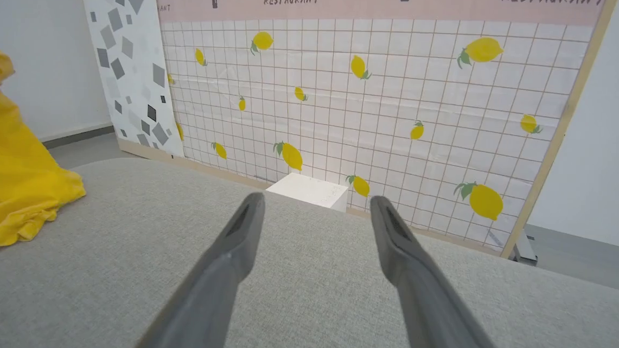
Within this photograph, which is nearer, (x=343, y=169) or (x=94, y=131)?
(x=343, y=169)

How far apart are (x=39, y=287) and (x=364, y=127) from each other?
0.714m

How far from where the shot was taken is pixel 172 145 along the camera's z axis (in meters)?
1.216

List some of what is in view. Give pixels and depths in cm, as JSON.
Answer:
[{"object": "tiled wall panel", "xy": [394, 91], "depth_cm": 69.6}]

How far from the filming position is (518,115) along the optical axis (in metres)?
0.590

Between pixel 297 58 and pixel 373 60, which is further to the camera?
pixel 297 58

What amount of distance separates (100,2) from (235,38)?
29.48 inches

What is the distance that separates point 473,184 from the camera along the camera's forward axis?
68.4 cm

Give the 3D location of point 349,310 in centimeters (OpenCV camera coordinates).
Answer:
(2.9, 10.0, 19.3)

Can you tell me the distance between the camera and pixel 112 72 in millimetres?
1223

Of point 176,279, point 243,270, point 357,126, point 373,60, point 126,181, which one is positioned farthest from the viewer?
point 357,126

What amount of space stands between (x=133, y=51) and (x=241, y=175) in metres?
0.705

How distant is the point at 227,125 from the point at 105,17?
75.1 centimetres

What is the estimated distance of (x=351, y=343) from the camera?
6.69 inches

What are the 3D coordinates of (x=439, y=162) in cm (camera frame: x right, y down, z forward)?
(34.2, -2.9, 70.6)

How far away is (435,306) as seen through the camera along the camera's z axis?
0.204 ft

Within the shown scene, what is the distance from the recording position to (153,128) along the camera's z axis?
4.039 ft

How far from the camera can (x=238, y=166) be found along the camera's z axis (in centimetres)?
106.8
